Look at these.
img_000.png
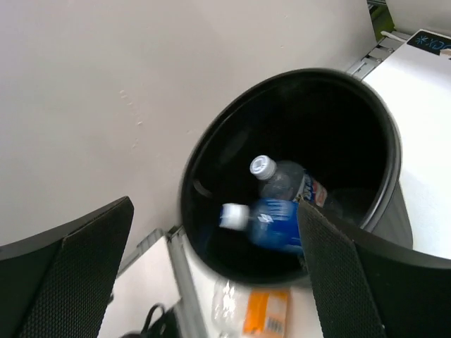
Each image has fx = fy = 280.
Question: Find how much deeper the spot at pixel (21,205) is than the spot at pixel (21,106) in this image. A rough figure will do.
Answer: ~12 cm

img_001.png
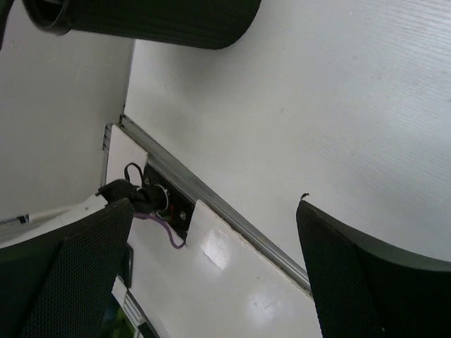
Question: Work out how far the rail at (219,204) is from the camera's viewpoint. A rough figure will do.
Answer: ~55 cm

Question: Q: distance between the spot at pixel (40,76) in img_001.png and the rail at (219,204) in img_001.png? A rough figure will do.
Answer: ~52 cm

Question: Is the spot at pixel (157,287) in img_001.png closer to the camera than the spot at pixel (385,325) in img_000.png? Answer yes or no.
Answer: No

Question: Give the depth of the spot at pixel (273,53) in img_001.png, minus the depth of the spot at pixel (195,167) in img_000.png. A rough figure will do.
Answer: 6 cm

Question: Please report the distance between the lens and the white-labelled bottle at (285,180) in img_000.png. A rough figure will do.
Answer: ~37 cm

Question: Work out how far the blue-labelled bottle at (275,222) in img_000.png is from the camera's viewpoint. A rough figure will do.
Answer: ~32 cm

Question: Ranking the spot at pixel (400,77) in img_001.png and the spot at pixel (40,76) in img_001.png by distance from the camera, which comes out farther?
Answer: The spot at pixel (40,76) in img_001.png

